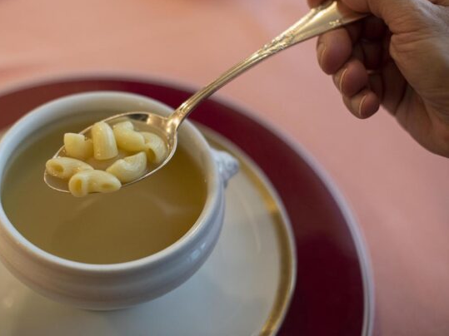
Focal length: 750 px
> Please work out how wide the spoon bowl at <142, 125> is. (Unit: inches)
I'd put it at 1.4 inches.
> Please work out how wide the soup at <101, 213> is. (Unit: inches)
I'd put it at 4.2 inches.
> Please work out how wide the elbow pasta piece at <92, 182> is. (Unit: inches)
I'd put it at 0.4 inches.
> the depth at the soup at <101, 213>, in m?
0.404 metres from the camera.
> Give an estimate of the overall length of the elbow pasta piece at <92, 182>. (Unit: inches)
It measures roughly 1.0 inches.
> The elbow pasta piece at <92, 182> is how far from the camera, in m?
Roughly 0.377 metres from the viewpoint.
